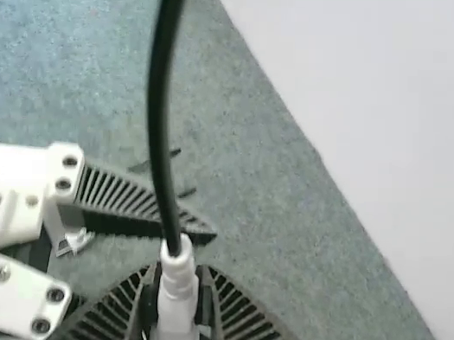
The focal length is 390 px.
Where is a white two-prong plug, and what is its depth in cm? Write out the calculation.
Location: (174, 327)
Endpoints: (157, 296), (197, 301)
Size in pixels = √((197 − 157)² + (301 − 296)²) = 40 px
Actual size ≈ 1.3 cm
Depth = focal length × actual size ÷ size in pixels = 390 × 1.3 ÷ 40 = 12.7 cm
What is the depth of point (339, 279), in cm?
49.5
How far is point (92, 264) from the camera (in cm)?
39.0
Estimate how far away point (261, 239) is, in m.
0.483
